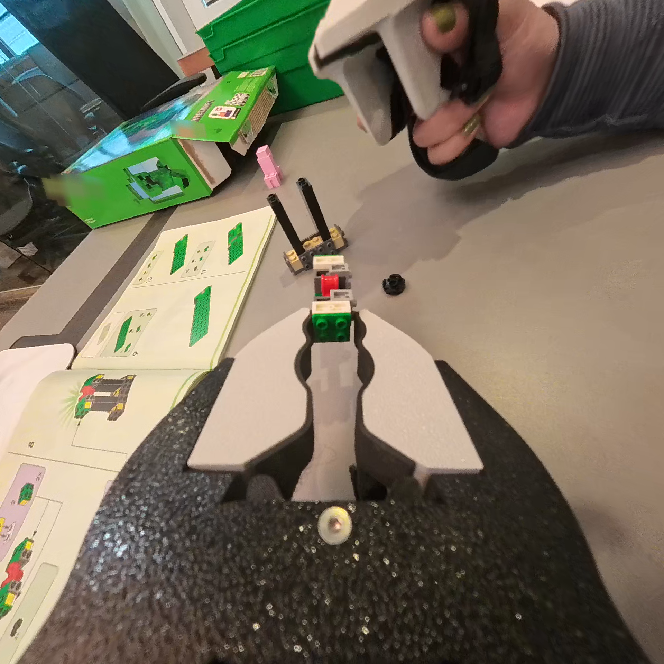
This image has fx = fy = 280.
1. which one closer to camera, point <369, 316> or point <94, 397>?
Point <369, 316>
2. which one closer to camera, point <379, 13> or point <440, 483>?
Point <440, 483>
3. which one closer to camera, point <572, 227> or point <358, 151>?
Point <572, 227>
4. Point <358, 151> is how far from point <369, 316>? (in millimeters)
About 295 mm
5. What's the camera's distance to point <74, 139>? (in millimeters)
About 2527 mm
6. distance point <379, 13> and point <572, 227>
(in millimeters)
About 164 mm
